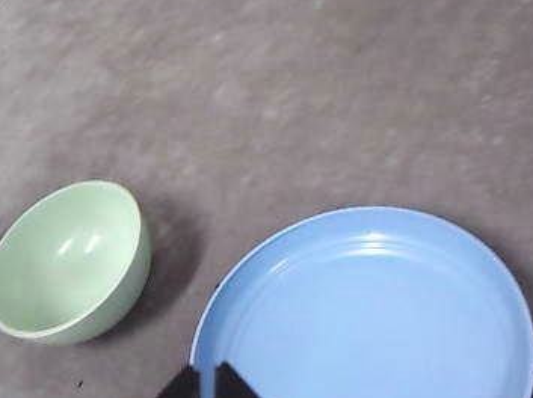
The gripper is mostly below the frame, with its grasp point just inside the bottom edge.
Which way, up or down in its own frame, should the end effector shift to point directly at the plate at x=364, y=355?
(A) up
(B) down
B
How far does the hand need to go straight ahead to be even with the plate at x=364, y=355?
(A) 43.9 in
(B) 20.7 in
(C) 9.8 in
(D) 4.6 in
C
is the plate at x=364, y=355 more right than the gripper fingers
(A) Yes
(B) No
A
